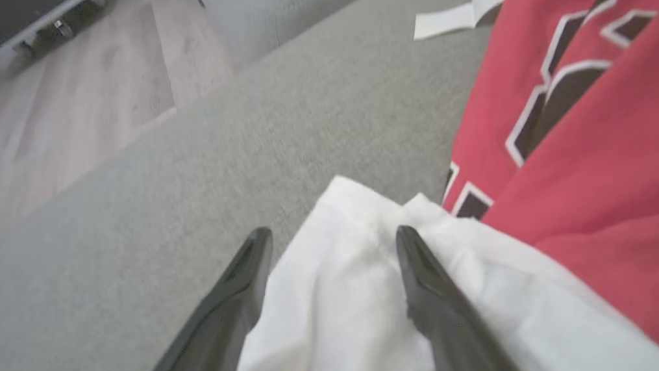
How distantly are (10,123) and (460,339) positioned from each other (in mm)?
2101

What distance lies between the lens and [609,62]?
9.1 centimetres

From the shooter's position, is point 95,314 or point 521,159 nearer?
point 521,159

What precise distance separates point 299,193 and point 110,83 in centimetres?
153.0

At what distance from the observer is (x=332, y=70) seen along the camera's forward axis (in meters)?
0.209

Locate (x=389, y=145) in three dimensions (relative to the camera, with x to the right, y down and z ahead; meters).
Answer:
(0.028, -0.019, 0.152)

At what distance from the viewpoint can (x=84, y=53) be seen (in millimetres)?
1671

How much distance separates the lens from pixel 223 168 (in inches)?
7.37

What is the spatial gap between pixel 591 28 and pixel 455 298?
98mm

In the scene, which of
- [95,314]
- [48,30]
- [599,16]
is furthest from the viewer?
[48,30]

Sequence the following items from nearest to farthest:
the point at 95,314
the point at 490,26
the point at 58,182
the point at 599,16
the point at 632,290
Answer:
the point at 632,290 → the point at 599,16 → the point at 95,314 → the point at 490,26 → the point at 58,182

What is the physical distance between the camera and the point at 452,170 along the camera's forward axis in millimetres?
117

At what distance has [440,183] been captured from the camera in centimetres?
13.1

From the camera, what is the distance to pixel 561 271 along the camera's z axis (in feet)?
0.245

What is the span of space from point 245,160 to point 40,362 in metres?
0.149

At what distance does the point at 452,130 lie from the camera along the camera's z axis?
14.5 cm

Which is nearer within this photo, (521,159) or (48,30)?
(521,159)

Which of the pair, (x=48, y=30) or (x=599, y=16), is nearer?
(x=599, y=16)

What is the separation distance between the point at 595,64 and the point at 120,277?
22.0 cm

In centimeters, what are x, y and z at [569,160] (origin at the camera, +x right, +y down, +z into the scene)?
(6.5, -0.7, 8.4)

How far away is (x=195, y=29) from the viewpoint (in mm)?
1352

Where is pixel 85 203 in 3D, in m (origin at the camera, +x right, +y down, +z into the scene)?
(-0.176, 0.013, 0.226)
